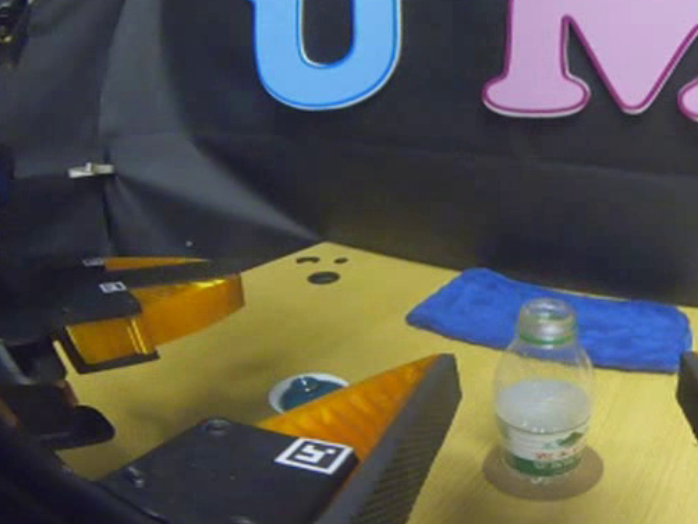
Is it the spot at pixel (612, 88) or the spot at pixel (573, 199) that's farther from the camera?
spot at pixel (573, 199)
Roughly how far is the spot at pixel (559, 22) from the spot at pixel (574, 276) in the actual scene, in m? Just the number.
0.411
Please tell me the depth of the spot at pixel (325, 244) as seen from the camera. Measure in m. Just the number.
0.862
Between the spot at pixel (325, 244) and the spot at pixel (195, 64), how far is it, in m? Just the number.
0.454
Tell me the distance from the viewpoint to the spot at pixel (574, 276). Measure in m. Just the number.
0.612
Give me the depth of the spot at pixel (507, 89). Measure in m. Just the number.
0.542
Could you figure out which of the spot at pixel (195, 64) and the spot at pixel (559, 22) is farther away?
spot at pixel (195, 64)
